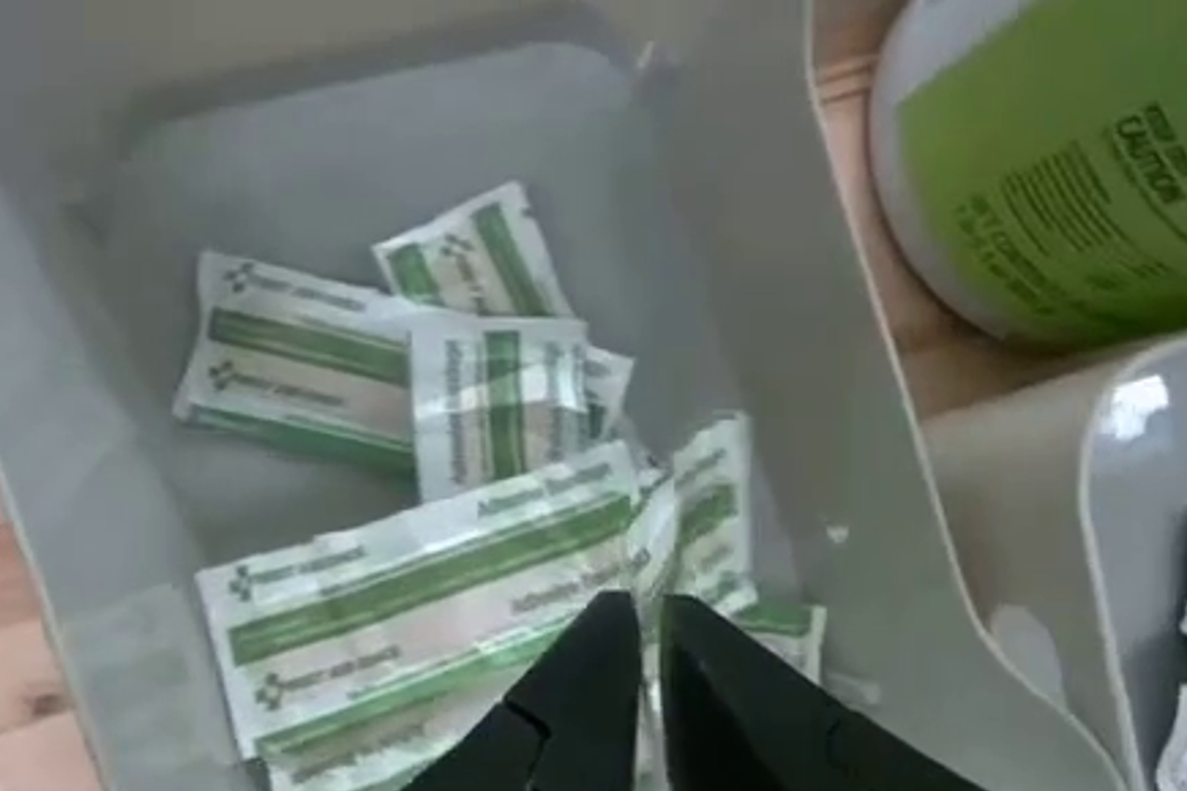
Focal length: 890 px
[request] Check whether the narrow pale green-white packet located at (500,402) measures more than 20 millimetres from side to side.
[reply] yes
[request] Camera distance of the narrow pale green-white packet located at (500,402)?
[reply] 170 millimetres
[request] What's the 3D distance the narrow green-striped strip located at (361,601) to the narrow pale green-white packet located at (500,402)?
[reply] 46 millimetres
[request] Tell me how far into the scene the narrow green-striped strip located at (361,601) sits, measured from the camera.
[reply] 160 millimetres
